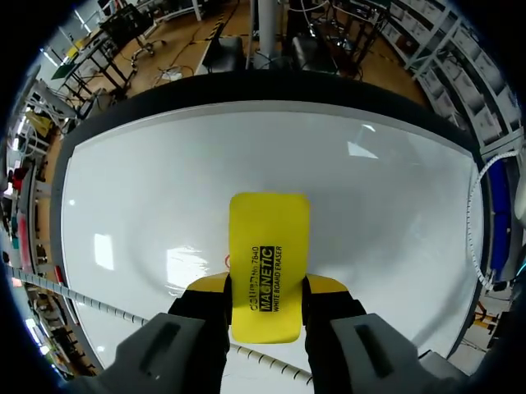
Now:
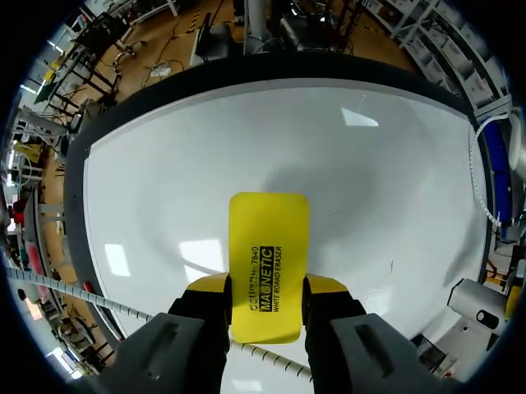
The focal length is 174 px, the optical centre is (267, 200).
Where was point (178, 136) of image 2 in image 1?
[125, 159]
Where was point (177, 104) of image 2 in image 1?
[132, 126]
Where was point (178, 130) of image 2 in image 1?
[126, 153]
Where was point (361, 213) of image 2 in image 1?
hidden
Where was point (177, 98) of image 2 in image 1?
[134, 119]
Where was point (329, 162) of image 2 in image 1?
hidden
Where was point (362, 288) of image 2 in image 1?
[277, 349]
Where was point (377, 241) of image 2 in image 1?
hidden
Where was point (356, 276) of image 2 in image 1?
hidden
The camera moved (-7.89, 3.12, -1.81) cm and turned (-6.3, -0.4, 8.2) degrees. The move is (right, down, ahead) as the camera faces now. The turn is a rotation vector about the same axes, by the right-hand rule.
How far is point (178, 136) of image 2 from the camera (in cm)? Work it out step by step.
Same point in image 1: (125, 159)
Lens distortion: too large to triangulate
Depth ≈ 17.0 cm
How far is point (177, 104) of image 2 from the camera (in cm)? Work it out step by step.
Same point in image 1: (132, 126)
Lens distortion: too large to triangulate
Depth ≈ 17.2 cm
